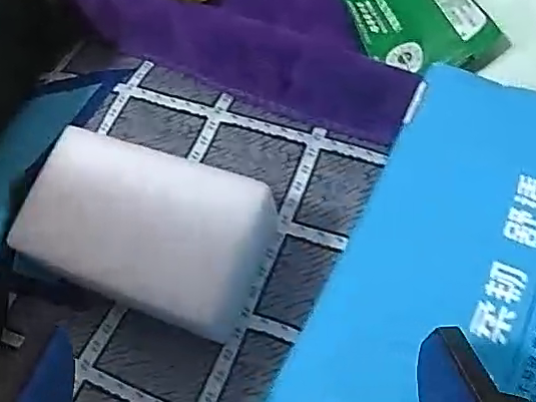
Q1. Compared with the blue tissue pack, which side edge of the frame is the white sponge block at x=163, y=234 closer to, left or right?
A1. left

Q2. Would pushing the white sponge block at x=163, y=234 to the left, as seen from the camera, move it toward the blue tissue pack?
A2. no

